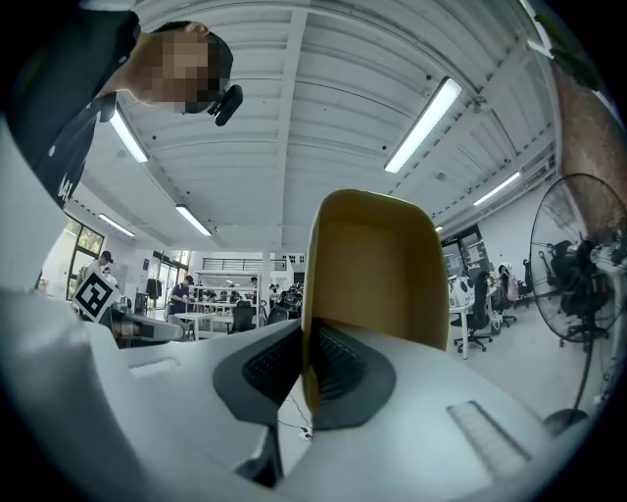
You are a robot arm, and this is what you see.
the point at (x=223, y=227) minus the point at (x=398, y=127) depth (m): 2.09
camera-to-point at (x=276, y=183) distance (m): 1.99
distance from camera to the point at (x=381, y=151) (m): 1.66
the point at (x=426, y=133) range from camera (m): 1.00
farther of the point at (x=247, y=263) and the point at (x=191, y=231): point at (x=247, y=263)
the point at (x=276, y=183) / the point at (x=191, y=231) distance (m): 3.17
